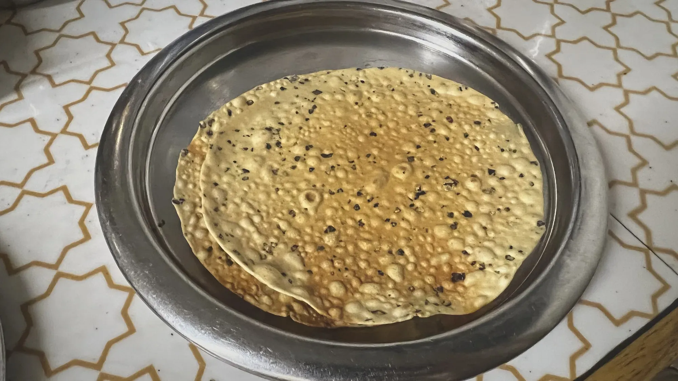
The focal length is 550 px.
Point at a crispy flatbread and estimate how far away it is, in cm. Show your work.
Pixel: (373, 192)
Endpoints: (202, 168), (541, 217)
Apparent span = √((541 − 202)² + (217 − 168)²) = 343 px
Real span ≈ 16.7 cm
Distance from the camera = focal length × real span ÷ apparent span = 550 × 16.7 ÷ 343 = 26.8 cm
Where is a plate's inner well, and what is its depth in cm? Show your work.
Pixel: (336, 55)
Endpoints: (146, 109), (570, 153)
Apparent span = √((570 − 146)² + (153 − 109)²) = 426 px
Real span ≈ 23.5 cm
Distance from the camera = focal length × real span ÷ apparent span = 550 × 23.5 ÷ 426 = 30.3 cm
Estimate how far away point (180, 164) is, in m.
0.271
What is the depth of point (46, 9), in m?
0.344
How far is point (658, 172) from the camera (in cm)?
29.5
